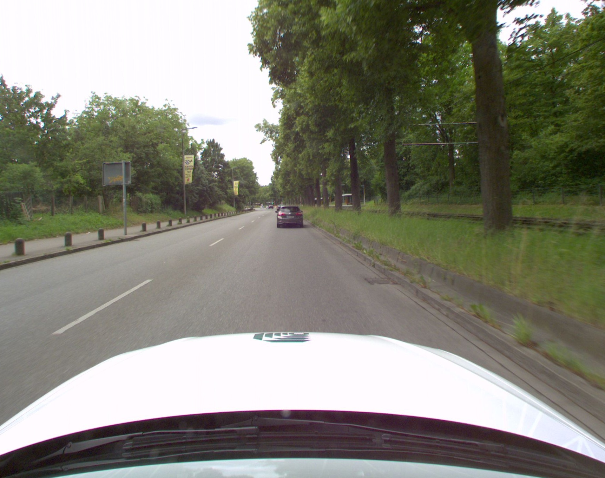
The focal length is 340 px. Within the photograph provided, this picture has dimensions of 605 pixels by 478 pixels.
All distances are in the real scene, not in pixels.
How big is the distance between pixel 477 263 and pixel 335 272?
315 cm

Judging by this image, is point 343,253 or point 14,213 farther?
point 14,213

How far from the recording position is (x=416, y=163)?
153 feet

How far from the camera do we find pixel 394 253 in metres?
8.38

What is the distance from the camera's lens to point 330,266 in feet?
27.9

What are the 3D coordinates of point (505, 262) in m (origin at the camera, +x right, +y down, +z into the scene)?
(3.03, 0.32, 5.45)

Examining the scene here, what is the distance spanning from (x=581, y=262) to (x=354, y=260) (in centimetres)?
517

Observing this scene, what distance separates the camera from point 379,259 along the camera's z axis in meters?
8.40

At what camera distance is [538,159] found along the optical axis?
84.9 ft

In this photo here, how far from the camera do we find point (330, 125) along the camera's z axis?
46.4 ft

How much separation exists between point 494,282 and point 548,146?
85.6ft

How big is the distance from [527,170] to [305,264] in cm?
2552

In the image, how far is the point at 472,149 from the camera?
106 feet

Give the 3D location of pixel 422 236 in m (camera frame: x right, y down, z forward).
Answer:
(2.72, -0.08, 8.08)

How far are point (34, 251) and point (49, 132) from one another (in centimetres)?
1612

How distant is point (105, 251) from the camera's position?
12100 mm

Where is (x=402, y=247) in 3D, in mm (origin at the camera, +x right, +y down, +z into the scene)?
(2244, 152, 8057)

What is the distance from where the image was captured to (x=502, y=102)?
25.2ft

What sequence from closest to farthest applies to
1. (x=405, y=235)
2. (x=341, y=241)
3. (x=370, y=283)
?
(x=370, y=283)
(x=405, y=235)
(x=341, y=241)

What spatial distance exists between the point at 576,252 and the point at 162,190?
38.8 metres

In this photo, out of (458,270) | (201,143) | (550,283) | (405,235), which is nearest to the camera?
(550,283)

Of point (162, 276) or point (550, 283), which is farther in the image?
point (162, 276)

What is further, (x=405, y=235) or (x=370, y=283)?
(x=405, y=235)
